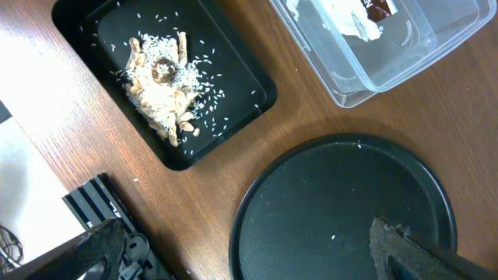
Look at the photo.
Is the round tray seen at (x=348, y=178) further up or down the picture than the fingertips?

up

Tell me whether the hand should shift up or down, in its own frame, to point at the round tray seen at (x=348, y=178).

down

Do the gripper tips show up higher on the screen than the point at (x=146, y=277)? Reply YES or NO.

YES

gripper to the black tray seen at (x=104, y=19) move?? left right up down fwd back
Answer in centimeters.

left by 21.0, up by 7.1 and forward by 33.0

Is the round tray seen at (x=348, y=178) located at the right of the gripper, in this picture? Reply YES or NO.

YES

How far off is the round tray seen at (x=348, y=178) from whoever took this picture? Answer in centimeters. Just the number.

40.3

